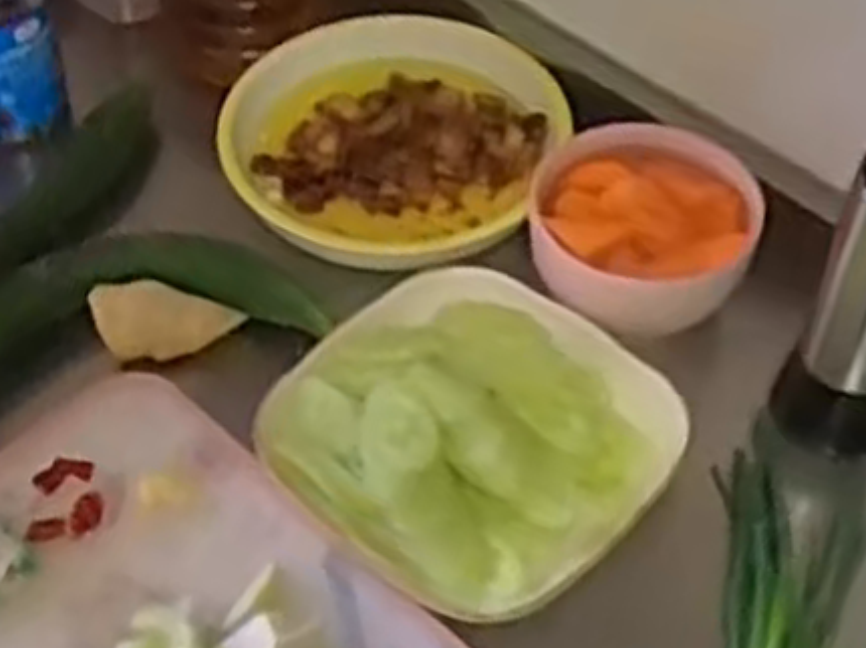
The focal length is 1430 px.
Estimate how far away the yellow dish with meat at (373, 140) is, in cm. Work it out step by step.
Edges: (215, 129), (574, 127)
Physical span ≈ 21.0 cm
Span in the image = √((574 − 215)² + (129 − 127)²) = 359 px
Depth = focal length × physical span ÷ span in the image = 1430 × 21.0 ÷ 359 = 83.6 cm
